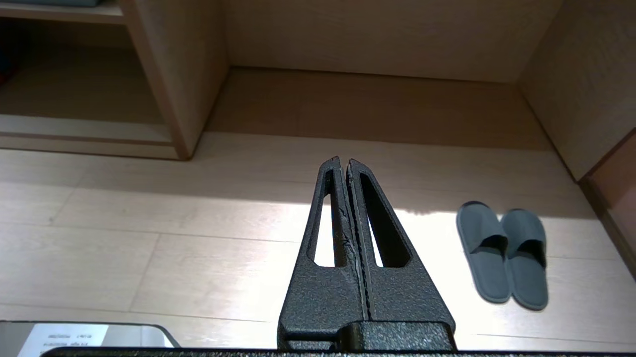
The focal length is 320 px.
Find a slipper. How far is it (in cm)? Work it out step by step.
Position in the image: (484, 242)
Opposite edges: (472, 201), (503, 302)
Size in the image = sqrt((503 - 472)^2 + (302 - 201)^2) = 106 px
Real size: about 26.1 cm
Distance = focal length * real size / size in the image = 320 * 26.1 / 106 = 78.8 cm
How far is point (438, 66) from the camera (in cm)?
124.6
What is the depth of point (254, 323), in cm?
68.7
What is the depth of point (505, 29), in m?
1.127
